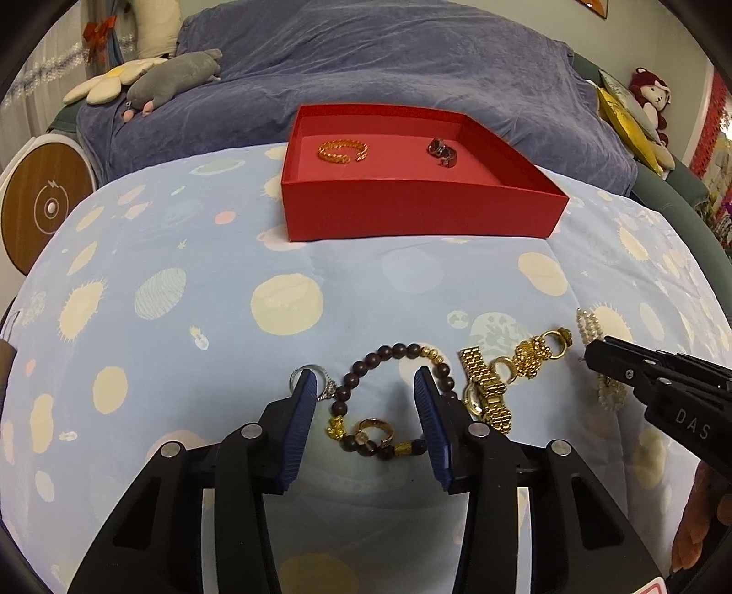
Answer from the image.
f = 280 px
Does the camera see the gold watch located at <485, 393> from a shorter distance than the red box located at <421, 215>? yes
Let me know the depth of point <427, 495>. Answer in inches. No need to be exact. 4 inches
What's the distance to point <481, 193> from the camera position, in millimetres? 183 millimetres
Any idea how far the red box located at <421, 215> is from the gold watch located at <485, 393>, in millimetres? 129 millimetres
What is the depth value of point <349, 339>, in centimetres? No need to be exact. 16 centimetres
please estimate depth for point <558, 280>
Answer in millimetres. 198 millimetres
